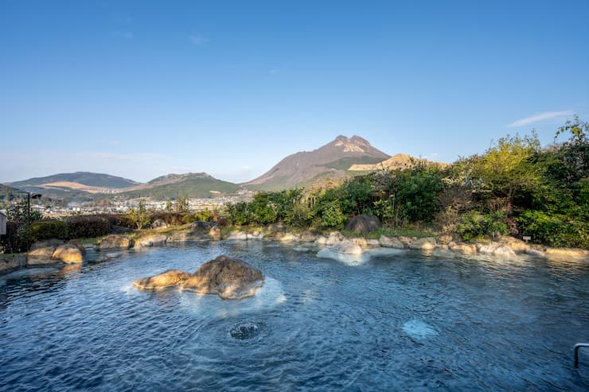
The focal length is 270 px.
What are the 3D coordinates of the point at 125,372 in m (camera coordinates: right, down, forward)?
(-3.25, 3.40, 5.16)

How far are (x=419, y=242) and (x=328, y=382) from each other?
46.3 ft

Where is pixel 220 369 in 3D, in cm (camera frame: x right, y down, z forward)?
(-145, 337, 521)

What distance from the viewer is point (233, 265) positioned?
10.3 meters

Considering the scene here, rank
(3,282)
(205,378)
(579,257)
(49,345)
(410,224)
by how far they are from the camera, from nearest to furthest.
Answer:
(205,378), (49,345), (3,282), (579,257), (410,224)

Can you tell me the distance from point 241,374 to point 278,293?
168 inches

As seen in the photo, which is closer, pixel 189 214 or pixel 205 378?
pixel 205 378

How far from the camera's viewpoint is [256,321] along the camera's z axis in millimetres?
7223

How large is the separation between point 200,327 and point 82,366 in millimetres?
2384

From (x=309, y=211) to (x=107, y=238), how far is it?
15.2 metres

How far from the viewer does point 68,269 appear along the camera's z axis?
1266 centimetres

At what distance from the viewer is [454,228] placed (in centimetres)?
1798

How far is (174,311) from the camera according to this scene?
312 inches

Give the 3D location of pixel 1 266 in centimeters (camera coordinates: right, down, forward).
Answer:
(-1306, 316, 1196)

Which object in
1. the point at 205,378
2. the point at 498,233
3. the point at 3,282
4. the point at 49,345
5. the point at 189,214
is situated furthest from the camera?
the point at 189,214

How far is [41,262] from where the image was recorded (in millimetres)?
13164

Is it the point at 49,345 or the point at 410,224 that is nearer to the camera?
the point at 49,345

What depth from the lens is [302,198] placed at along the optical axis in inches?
1001

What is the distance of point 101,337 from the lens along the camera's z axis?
6516 millimetres

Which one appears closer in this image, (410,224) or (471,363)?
(471,363)

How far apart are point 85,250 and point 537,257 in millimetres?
25802

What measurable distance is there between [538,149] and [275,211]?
68.2 ft

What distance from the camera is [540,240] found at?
16.3 m
